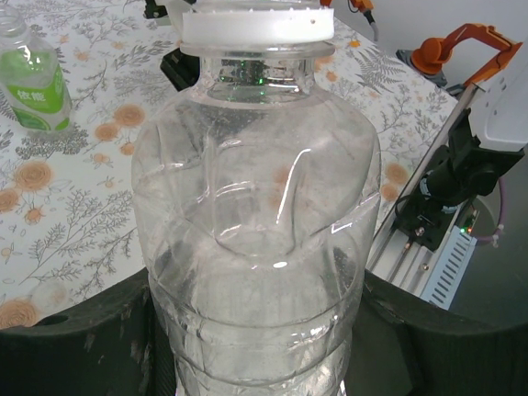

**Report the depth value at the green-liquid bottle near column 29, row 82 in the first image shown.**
0.374 m

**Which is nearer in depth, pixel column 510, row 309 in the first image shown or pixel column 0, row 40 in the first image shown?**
Pixel column 0, row 40 in the first image shown

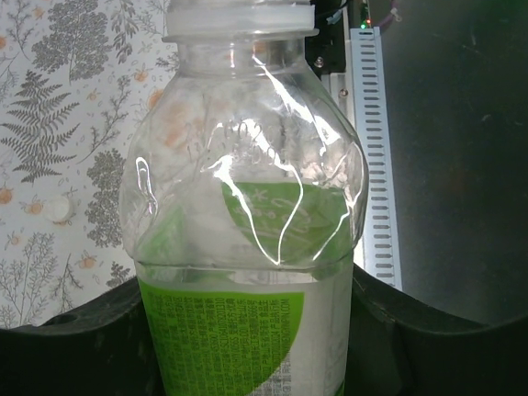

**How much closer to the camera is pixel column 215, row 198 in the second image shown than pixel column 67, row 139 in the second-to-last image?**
0.394 m

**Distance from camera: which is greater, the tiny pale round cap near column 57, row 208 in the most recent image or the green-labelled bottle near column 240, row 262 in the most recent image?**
The tiny pale round cap

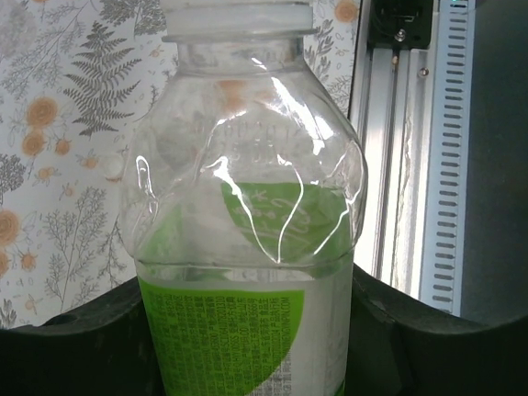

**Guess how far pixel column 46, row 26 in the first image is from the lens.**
0.545 m

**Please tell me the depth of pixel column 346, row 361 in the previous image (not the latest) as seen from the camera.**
0.090 m

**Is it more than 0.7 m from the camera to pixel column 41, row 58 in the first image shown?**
No

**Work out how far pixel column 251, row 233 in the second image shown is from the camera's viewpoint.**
0.067 m

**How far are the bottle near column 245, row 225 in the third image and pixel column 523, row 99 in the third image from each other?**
0.459 m

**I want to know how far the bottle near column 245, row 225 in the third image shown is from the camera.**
0.067 m

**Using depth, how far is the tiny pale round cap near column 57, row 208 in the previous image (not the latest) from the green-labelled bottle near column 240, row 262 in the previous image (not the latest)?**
0.423 m

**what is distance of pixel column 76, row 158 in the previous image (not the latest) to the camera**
0.434 m

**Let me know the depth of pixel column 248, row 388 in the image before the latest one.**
0.077 m

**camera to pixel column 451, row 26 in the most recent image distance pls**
0.429 m

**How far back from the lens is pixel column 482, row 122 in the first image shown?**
0.417 m

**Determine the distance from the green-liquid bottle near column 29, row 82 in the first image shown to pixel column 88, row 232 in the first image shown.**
0.172 m

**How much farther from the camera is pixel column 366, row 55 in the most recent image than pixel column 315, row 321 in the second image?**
0.356 m

